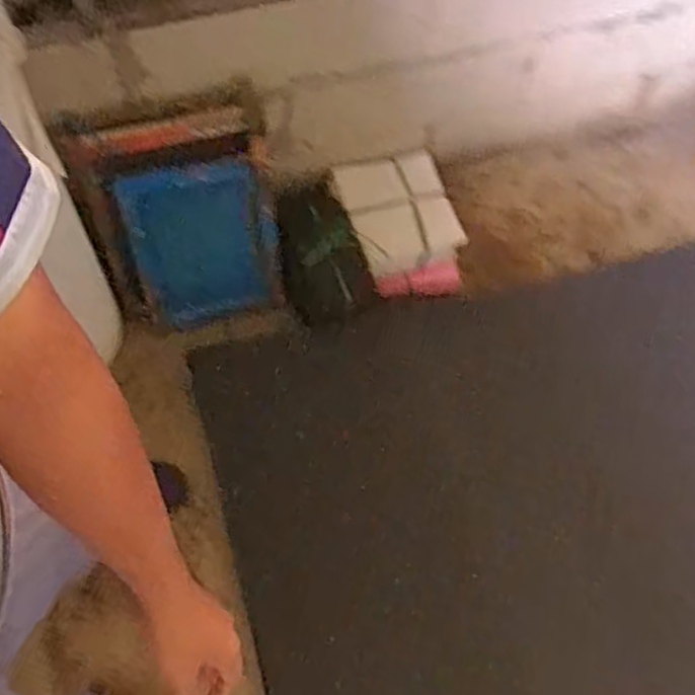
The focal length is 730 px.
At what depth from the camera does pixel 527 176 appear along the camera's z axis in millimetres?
1754

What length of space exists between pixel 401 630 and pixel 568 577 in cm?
40.5

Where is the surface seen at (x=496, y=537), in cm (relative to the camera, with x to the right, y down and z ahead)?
(35.4, 45.0, 173.0)

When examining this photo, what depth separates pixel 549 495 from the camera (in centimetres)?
170.6

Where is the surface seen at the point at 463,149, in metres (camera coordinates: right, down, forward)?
(0.285, -0.487, 1.793)

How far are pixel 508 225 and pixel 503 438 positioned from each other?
0.519 metres

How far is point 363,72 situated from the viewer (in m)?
1.487

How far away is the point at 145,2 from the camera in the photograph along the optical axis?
1193 mm

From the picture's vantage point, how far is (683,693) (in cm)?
155.2

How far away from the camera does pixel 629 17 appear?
1.590m

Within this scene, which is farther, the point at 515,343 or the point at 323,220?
the point at 515,343

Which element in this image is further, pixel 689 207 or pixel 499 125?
pixel 689 207

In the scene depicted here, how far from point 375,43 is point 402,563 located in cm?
115.3

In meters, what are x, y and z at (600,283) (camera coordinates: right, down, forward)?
(0.597, -0.152, 1.724)

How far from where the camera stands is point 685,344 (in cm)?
165.3

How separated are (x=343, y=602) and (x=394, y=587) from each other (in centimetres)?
12.4

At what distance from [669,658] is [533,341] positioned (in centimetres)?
75.3

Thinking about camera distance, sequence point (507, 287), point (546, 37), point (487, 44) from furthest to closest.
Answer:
point (507, 287) → point (546, 37) → point (487, 44)

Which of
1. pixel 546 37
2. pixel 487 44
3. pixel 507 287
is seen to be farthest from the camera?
pixel 507 287

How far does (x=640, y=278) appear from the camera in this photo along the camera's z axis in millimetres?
1701

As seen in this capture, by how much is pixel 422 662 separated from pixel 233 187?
1145 millimetres

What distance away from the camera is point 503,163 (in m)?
1.772
